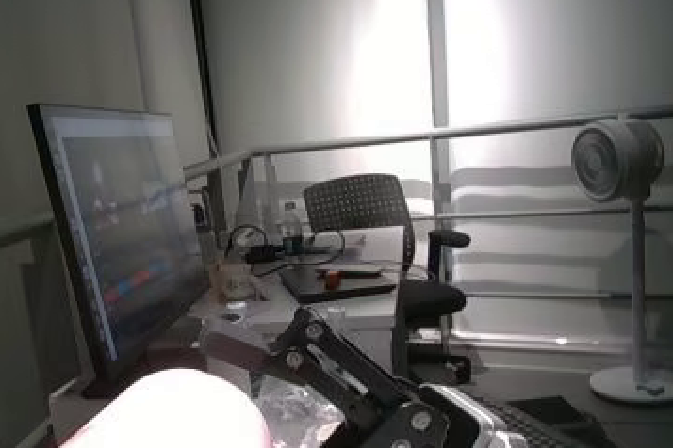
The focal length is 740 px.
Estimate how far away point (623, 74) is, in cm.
267.8
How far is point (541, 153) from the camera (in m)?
2.854
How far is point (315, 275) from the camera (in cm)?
175.8
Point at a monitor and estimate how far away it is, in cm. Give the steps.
Pixel: (112, 160)
Edges: (98, 110), (154, 335)
Size in pixels = sqrt((154 - 98)^2 + (335 - 110)^2) = 232 px
Actual size ≈ 35.2 cm
Distance from the camera = focal length * actual size / size in pixels = 740 * 35.2 / 232 = 112.3 cm
